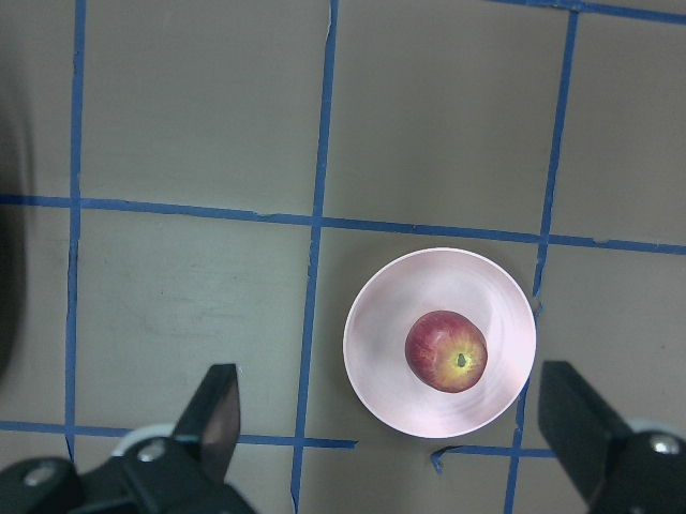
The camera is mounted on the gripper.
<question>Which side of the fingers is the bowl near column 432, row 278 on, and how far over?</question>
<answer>0.064 metres right.</answer>
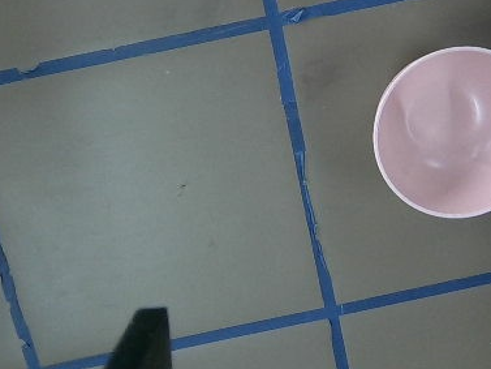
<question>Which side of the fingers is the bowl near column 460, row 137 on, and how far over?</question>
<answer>0.104 metres right.</answer>
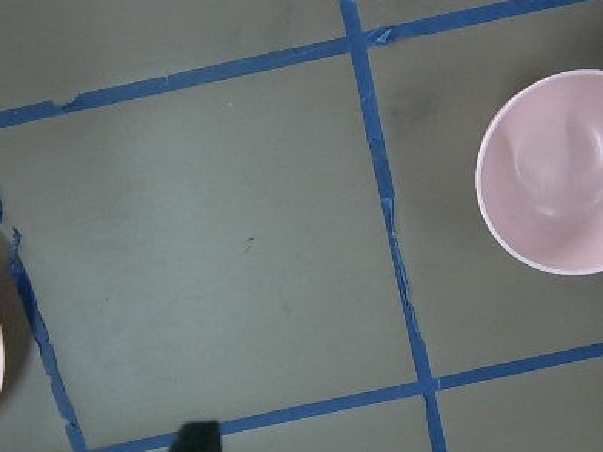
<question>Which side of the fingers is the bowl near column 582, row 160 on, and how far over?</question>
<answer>0.112 metres right.</answer>
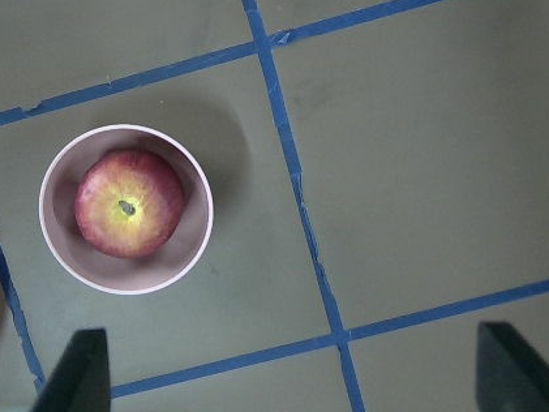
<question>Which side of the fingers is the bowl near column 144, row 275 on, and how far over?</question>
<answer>0.087 metres left.</answer>
